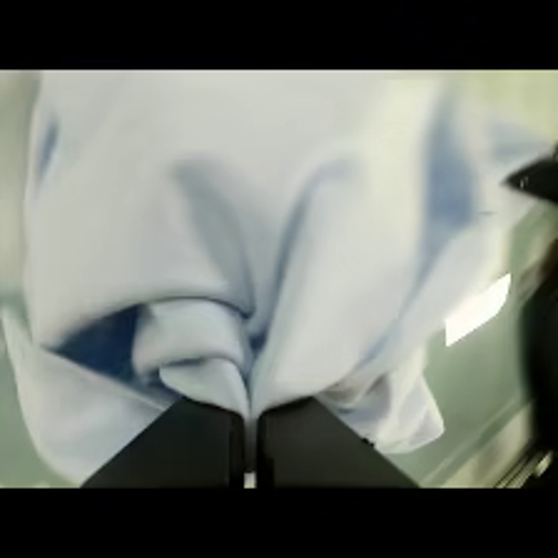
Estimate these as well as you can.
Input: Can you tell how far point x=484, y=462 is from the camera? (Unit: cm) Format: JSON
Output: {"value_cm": 54.3}
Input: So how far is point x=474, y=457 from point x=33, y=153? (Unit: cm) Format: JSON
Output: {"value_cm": 45.3}
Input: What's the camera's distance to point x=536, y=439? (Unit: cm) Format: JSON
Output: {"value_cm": 61.5}
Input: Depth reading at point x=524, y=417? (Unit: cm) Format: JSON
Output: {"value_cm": 59.3}
